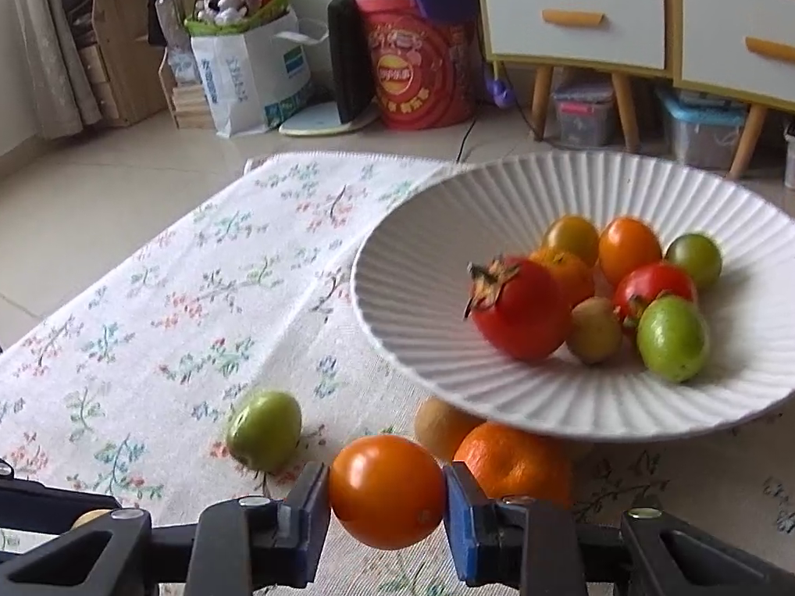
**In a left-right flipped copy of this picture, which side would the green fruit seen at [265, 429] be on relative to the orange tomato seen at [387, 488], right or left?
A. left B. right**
B

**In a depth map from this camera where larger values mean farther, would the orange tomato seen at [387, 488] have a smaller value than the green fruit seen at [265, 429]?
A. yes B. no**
A

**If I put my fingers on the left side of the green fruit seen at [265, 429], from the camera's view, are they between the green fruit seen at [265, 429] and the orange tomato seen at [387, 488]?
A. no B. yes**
A

